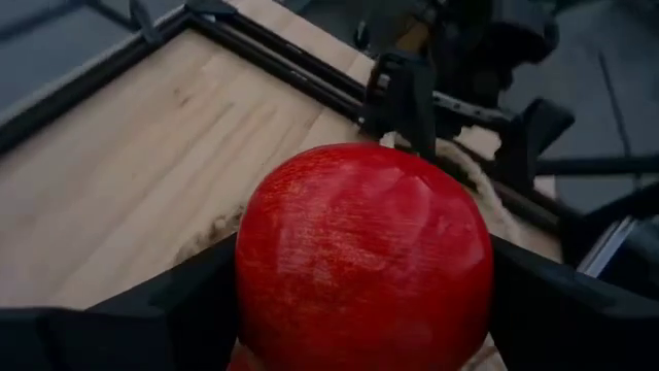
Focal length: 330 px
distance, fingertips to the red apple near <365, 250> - 3.5 cm
